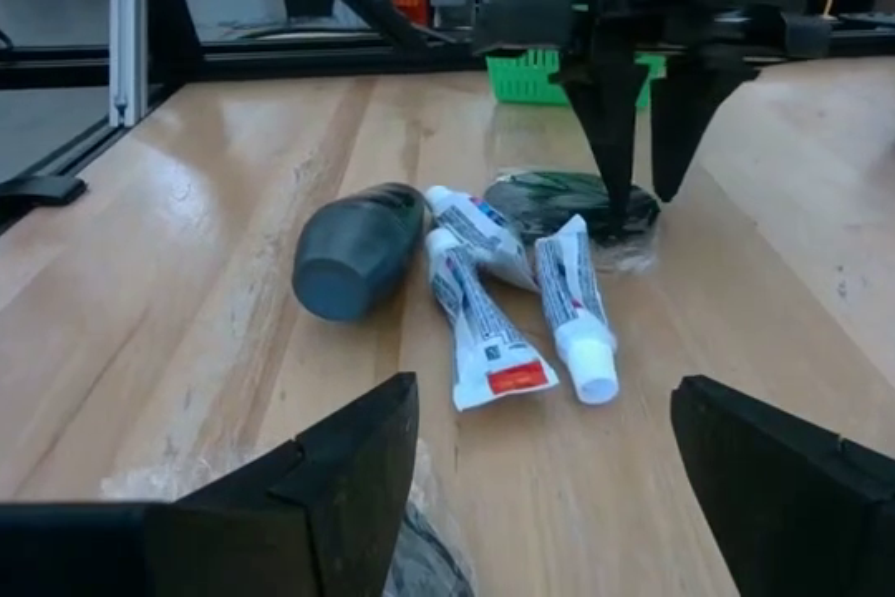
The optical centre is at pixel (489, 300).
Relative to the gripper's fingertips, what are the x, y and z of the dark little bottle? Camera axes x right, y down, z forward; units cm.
[-6.3, -4.3, 10.5]
